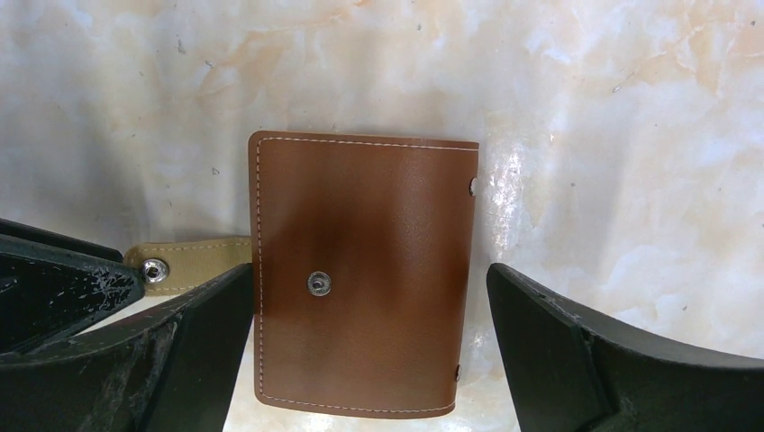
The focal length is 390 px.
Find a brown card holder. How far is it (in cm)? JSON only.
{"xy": [361, 202], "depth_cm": 13.2}
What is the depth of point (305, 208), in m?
0.133
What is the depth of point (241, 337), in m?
0.131
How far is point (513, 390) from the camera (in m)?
0.122
